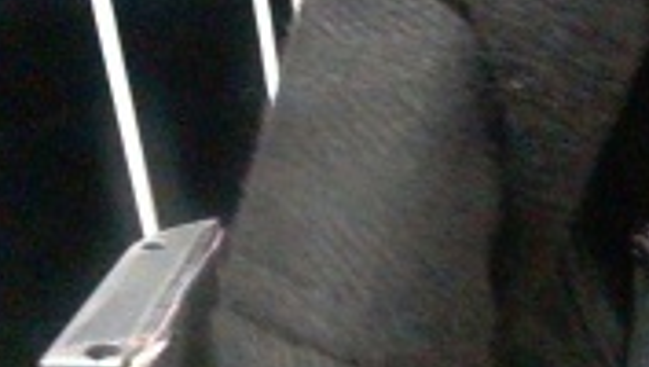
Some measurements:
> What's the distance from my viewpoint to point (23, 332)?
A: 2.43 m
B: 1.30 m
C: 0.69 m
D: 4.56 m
B
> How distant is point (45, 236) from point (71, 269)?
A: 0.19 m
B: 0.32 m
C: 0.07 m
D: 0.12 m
C
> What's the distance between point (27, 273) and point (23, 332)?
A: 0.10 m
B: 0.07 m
A
